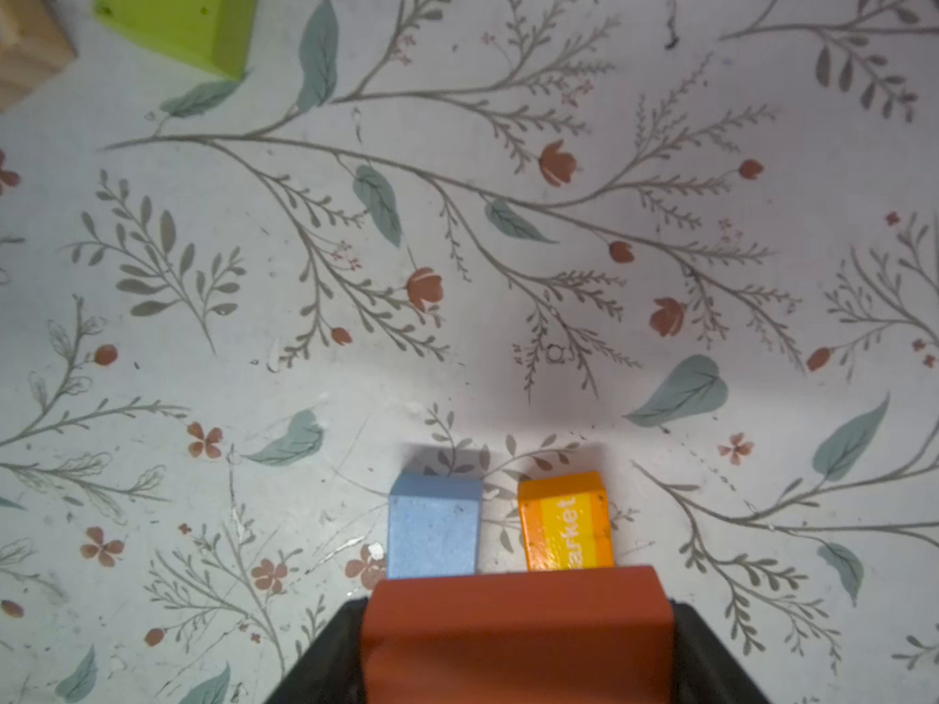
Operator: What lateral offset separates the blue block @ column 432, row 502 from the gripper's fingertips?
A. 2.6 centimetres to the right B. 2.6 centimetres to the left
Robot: B
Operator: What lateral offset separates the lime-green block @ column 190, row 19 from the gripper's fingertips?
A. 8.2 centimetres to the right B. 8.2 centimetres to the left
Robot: B
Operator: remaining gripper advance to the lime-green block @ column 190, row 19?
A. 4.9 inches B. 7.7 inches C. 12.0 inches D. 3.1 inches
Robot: D
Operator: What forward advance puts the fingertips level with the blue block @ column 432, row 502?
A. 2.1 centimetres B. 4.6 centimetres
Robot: B
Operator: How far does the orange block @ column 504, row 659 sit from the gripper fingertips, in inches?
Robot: 0.3 inches
